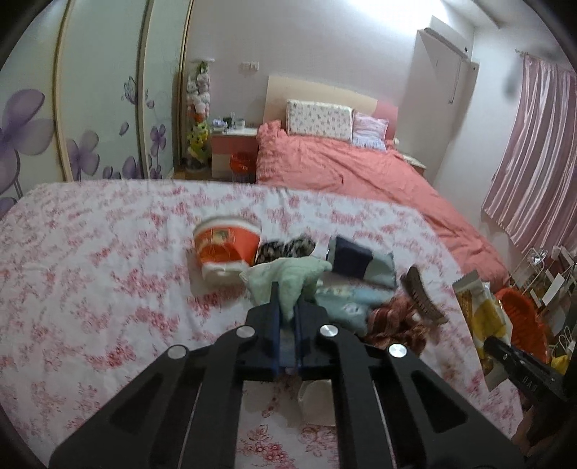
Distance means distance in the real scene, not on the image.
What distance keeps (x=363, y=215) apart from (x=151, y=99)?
5.526 feet

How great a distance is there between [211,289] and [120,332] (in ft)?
0.398

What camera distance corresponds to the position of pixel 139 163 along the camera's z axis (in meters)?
1.280

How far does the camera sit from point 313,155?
1.504 metres

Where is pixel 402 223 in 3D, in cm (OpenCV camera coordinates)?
(25.1, -2.6, 44.3)

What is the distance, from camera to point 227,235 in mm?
259

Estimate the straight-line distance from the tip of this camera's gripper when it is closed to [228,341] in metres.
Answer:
0.064

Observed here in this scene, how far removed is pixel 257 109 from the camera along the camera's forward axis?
1.974 metres

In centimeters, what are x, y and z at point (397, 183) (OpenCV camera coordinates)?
(79.2, -37.5, 143.0)

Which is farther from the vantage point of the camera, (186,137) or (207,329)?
(186,137)

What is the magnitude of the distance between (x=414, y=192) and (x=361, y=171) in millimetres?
418

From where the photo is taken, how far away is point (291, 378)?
6.95 inches

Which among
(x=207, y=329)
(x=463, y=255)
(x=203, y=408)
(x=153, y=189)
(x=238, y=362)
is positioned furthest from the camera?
(x=463, y=255)

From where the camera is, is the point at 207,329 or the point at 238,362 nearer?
the point at 238,362

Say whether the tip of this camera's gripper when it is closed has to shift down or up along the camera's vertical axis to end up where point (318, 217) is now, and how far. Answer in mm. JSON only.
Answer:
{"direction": "up", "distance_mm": 68}

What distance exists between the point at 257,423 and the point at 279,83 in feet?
7.601

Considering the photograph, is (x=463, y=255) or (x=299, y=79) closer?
(x=463, y=255)

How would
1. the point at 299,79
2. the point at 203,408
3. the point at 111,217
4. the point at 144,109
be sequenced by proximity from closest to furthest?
the point at 203,408 < the point at 111,217 < the point at 144,109 < the point at 299,79

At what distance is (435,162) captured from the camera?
2.579m

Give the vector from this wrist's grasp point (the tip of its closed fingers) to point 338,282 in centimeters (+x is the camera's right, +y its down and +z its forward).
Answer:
(6.7, 2.7, 15.2)

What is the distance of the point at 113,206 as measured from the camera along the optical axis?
0.326 m

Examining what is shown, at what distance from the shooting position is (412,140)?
234.9cm

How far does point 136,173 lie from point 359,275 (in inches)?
63.24

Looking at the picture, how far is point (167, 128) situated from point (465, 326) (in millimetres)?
2261

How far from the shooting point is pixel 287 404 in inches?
6.11

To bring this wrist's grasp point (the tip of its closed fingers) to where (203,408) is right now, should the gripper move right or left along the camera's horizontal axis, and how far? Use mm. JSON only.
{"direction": "left", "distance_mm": 20}

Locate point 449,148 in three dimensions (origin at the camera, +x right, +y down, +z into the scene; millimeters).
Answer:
(2351, -1274, 2398)
